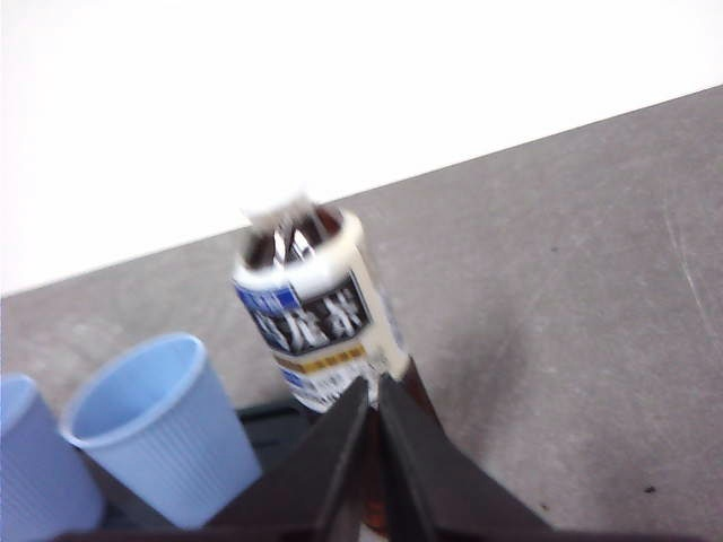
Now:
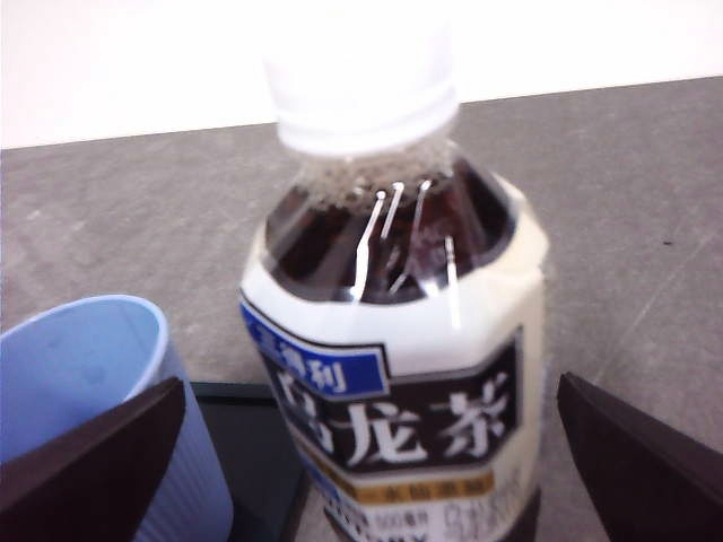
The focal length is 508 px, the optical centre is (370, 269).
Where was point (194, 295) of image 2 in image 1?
[216, 356]
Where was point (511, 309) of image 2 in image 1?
[343, 262]
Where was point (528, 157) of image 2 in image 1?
[456, 209]
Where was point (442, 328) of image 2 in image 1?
[313, 272]
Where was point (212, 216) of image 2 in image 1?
[222, 299]
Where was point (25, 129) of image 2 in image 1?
[60, 264]
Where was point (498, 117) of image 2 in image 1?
[434, 184]
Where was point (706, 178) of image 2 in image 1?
[583, 199]
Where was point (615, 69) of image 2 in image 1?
[515, 132]
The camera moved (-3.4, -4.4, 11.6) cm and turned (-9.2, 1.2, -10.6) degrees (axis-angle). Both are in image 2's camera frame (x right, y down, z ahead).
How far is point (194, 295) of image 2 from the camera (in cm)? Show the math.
Match in image 1: (216, 356)
Lens distortion: small
Without the rotation = (216, 356) rotated by (9.2, -1.2, 10.6) degrees = (200, 244)
Shift in y = 244 - 295 = -51 px
Pixels from centre = 244 - 269 = -25 px
Depth = (focal length · move down - pixels from centre · move ahead) / shift = (508 · (-4.4) - (-25) · 11.6) / (-51) = (-2235.2 - (-290)) / (-51) = -1945.2 / (-51) = 38.1 cm
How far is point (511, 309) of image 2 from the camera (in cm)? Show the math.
Match in image 1: (343, 262)
Lens distortion: small
Without the rotation = (343, 262) rotated by (9.2, -1.2, 10.6) degrees = (341, 174)
Shift in x = 341 - 511 = -170 px
Pixels from centre = 341 - 370 = -29 px
Depth = (focal length · move right - pixels from centre · move ahead) / shift = (508 · (-3.4) - (-29) · 11.6) / (-170) = (-1727.2 - (-336.4)) / (-170) = -1390.8 / (-170) = 8.2 cm
